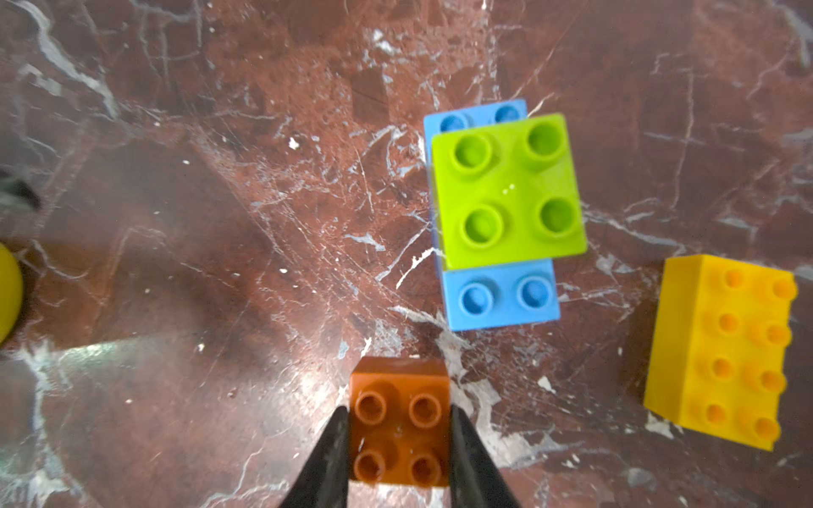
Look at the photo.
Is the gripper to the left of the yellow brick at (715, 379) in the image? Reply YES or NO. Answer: YES
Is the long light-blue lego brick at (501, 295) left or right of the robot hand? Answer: right
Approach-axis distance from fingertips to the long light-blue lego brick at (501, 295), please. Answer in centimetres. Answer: 0.7 cm
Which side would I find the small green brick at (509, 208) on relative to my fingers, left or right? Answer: right
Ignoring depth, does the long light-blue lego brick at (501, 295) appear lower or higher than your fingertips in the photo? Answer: higher
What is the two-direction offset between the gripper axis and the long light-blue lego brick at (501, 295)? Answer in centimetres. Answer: 2.9 cm to the right and 4.2 cm up
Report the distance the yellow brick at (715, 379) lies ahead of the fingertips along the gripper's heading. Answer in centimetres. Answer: 1.4 cm
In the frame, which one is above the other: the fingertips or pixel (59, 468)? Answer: the fingertips
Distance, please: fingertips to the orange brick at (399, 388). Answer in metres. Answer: 0.013 m
